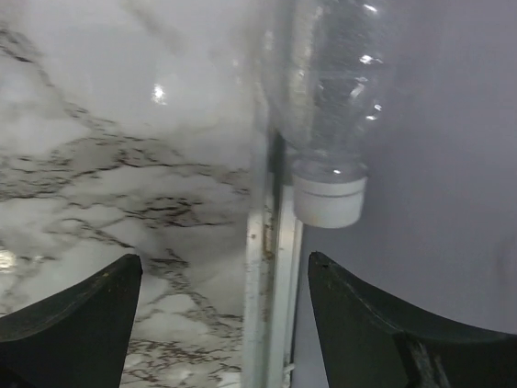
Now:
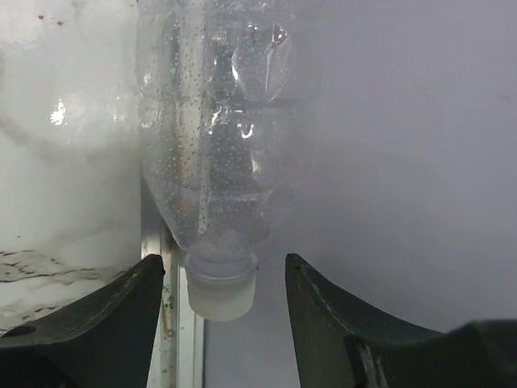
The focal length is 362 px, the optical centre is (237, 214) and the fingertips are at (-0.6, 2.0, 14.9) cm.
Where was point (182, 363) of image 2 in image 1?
[279, 286]
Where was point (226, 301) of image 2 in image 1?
[332, 205]
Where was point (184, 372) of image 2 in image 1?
[280, 296]
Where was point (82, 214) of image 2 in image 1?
[201, 109]
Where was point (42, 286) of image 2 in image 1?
[164, 175]
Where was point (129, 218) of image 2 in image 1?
[242, 118]
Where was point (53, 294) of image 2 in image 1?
[172, 185]
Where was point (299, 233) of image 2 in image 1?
[414, 139]
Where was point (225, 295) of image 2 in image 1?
[332, 199]
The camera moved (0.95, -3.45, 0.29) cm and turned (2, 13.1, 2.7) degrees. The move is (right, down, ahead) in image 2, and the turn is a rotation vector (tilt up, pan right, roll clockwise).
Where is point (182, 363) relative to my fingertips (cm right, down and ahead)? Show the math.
In image 1: (279, 286)
Lens distortion: small
Without the rotation = (279, 286) rotated by (-2, -13.1, -2.7) degrees = (200, 299)
Disparity in y = 299 - 363 = -64 px
Pixels from centre = 299 - 214 = 85 px
Depth = (focal length * move down - pixels from centre * move ahead) / disparity = (362 * (-3.45) - 85 * 0.29) / (-64) = (-1248.9 - 24.65) / (-64) = -1273.55 / (-64) = 19.9 cm
Right of the camera = (x - centre x) * depth / focal length = (182 - 237) * 19.9 / 362 = -3.0 cm
Down from the camera = (y - centre y) * depth / focal length = (363 - 214) * 19.9 / 362 = 8.2 cm
From the fingertips = (right, down, depth) - fingertips = (-3.0, 8.2, 19.9) - (-0.6, 2.0, 14.9) = (-2.4, 6.2, 5.0) cm
Between the fingers? no
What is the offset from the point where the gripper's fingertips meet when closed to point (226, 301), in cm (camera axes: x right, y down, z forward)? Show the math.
In image 1: (332, 205)
Lens distortion: small
Without the rotation = (332, 205) rotated by (-2, -13.1, -2.7) degrees = (247, 215)
Disparity in y = 215 - 301 = -86 px
Pixels from centre = 215 - 214 = 1 px
Depth = (focal length * move down - pixels from centre * move ahead) / disparity = (362 * (-3.45) - 1 * 0.29) / (-86) = (-1248.9 - 0.29) / (-86) = -1249.19 / (-86) = 14.5 cm
Right of the camera = (x - centre x) * depth / focal length = (226 - 237) * 14.5 / 362 = -0.4 cm
Down from the camera = (y - centre y) * depth / focal length = (301 - 214) * 14.5 / 362 = 3.5 cm
From the fingertips = (right, down, depth) - fingertips = (-0.4, 3.5, 14.5) - (-0.6, 2.0, 14.9) = (0.2, 1.5, -0.4) cm
Between the fingers? yes
